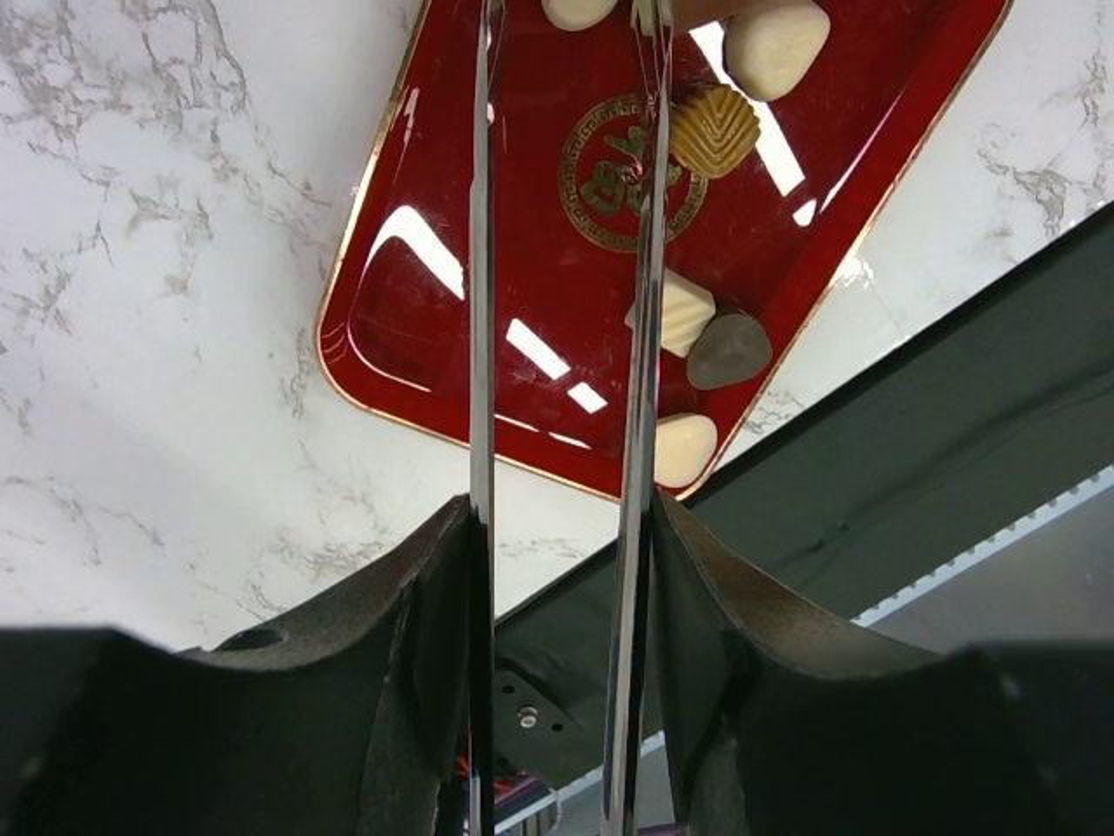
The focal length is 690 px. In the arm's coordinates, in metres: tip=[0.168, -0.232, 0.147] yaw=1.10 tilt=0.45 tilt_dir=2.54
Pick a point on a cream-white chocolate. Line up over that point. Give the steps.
Cream-white chocolate: pixel (686, 436)
Spot straight below the gripper: (542, 323)
Error right in the image ≈ 0.057 m
Error up in the image ≈ -0.044 m
Image right, in the arm's axes = (cos(yaw), sin(yaw)) = (cos(1.10), sin(1.10)) = (0.454, 0.891)
Image up, in the arm's axes = (-sin(yaw), cos(yaw)) = (-0.891, 0.454)
Move = error right · image right + error up · image up = 0.057 · (0.454, 0.891) + (-0.044) · (-0.891, 0.454) = (0.065, 0.031) m
New position = tip + move = (0.168, -0.232) + (0.065, 0.031) = (0.233, -0.201) m
Length of the move = √(0.065² + 0.031²) = 0.072 m
Lined up to begin with (within 0.02 m)? 0.072 ≥ 0.02, so no
